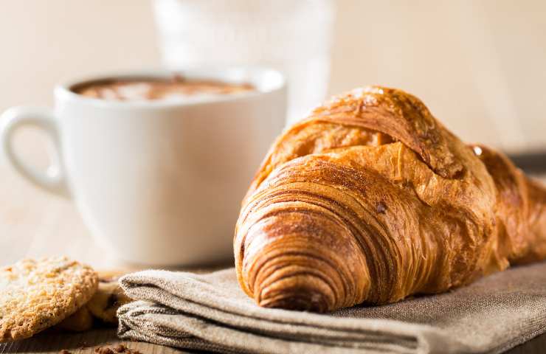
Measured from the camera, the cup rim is 474 mm away.
